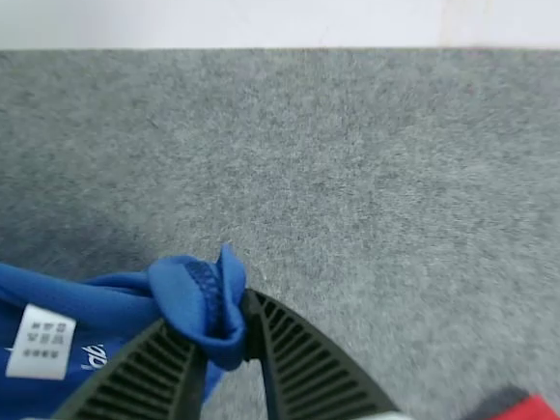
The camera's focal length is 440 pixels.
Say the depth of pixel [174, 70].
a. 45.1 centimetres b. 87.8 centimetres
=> a
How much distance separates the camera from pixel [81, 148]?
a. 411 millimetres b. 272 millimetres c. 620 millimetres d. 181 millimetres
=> a
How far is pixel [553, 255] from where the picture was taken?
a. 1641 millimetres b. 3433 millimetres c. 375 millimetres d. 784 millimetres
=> c
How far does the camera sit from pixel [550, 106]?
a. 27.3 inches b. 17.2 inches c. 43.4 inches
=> b
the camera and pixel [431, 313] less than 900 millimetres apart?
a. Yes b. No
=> a
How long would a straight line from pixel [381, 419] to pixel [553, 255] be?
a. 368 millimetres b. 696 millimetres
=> a
